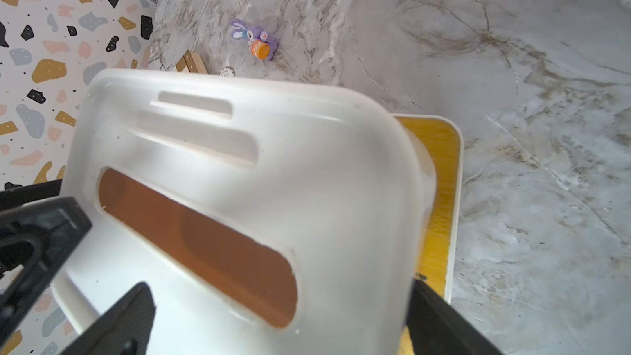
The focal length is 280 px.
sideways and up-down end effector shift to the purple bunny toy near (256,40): Left: 39 millimetres, up: 26 millimetres.
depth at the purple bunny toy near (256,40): 426 millimetres.
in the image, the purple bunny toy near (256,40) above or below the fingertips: Above.
